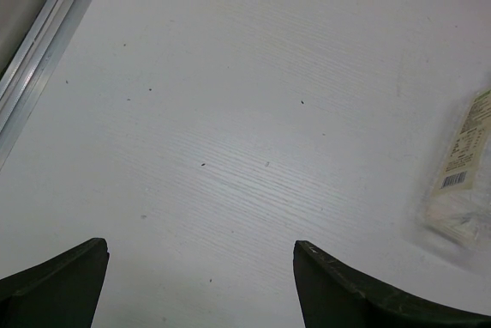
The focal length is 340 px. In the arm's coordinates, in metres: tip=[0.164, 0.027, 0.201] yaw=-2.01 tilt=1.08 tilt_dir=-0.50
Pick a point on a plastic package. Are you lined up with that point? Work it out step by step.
Plastic package: pixel (458, 212)
Where the gripper would land if lowered vertically: (184, 261)
Gap right in the image ≈ 0.268 m
Gap up in the image ≈ 0.048 m
Image right, in the arm's axes = (cos(yaw), sin(yaw)) = (cos(-2.01), sin(-2.01)) = (-0.425, -0.905)
Image up, in the arm's axes = (-sin(yaw), cos(yaw)) = (0.905, -0.425)
Move = gap right * image right + gap up * image up = 0.268 * (-0.425, -0.905) + 0.048 * (0.905, -0.425) = (-0.070, -0.263) m
New position = tip + move = (0.164, 0.027) + (-0.070, -0.263) = (0.094, -0.236) m
Length of the move = sqrt((-0.070)^2 + (-0.263)^2) = 0.272 m
Lined up (within 0.02 m)? 0.272 >= 0.02, so no
